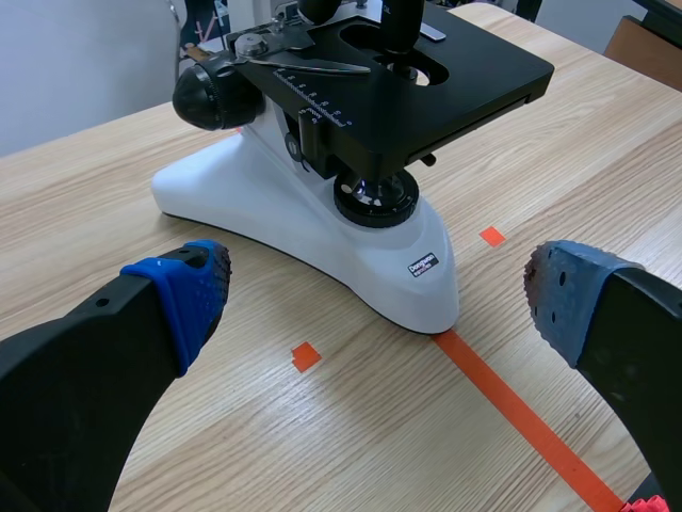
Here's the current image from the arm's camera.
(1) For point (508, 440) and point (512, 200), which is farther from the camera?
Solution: Looks like point (512, 200).
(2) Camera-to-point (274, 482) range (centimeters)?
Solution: Depth: 26.8 centimetres.
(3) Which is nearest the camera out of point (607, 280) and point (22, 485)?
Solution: Point (22, 485) is nearer.
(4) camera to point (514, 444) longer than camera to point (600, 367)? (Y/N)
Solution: Y
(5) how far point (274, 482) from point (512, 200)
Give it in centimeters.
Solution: Around 34.5 centimetres.
